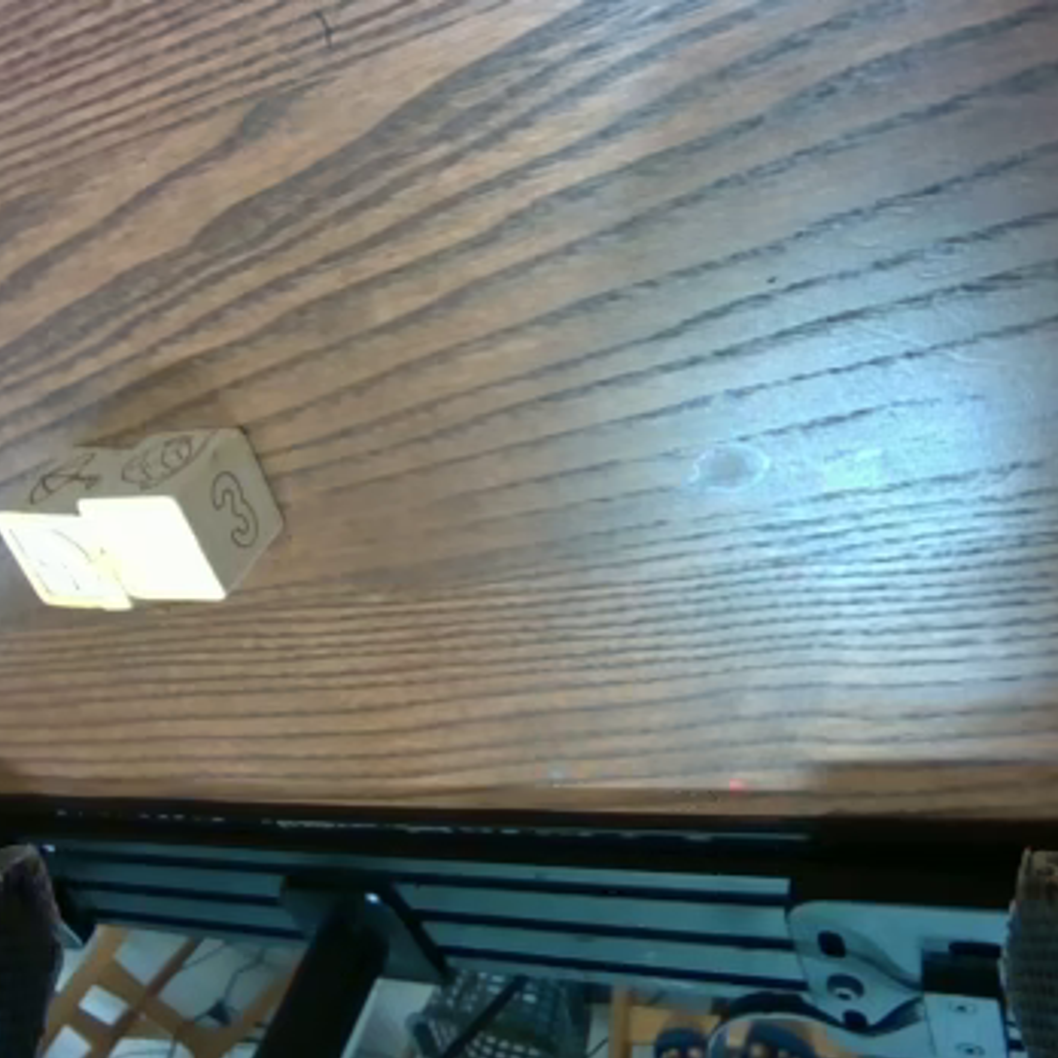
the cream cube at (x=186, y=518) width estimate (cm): 3.9
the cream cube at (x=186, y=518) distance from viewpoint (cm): 22.0
